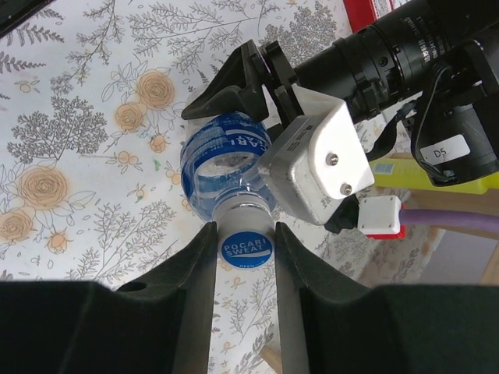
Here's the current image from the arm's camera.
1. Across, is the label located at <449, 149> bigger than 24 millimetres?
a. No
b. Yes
a
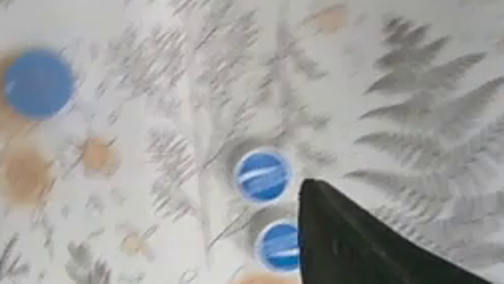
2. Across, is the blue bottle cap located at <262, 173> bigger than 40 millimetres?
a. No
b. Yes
a
